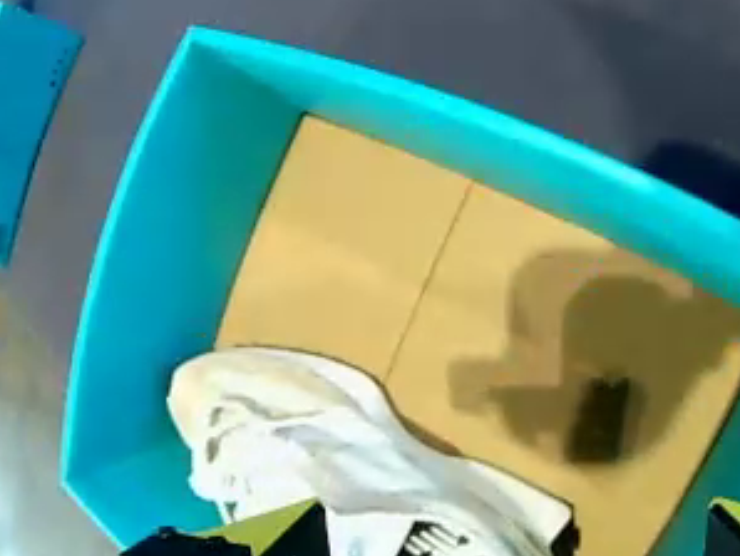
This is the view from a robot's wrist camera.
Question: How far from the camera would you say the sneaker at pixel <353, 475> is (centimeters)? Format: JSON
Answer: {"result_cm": 26.0}

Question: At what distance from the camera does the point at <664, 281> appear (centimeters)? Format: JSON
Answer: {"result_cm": 28.2}

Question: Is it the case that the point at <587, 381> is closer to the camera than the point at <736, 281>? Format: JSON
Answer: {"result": false}

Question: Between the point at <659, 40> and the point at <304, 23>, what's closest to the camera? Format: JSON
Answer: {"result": "point at <659, 40>"}

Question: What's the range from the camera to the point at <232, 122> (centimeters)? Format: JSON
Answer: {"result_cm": 32.9}

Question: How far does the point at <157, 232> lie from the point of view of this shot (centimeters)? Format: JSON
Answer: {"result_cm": 31.3}

